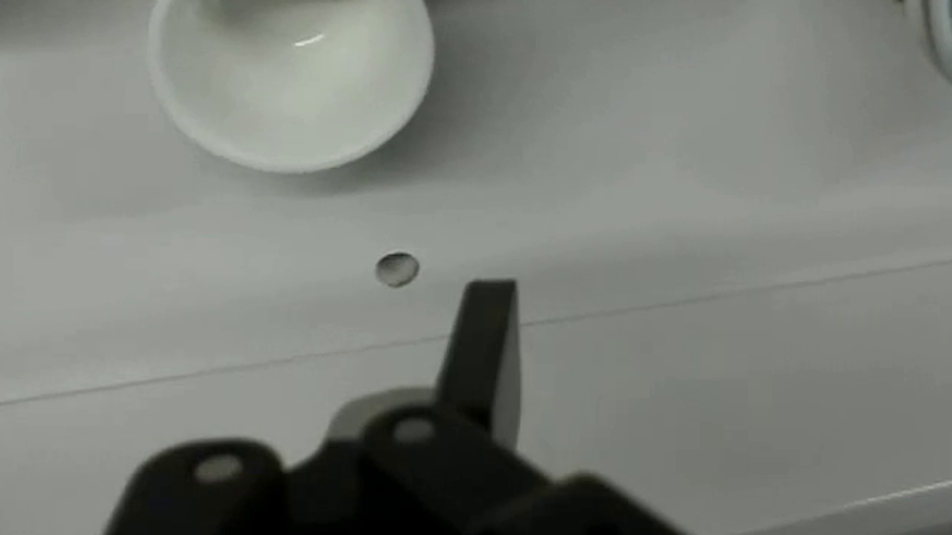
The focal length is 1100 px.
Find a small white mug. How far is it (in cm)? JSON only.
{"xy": [287, 18], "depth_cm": 27.8}
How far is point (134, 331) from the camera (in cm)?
33.0
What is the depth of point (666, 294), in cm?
39.1
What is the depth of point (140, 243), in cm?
31.5
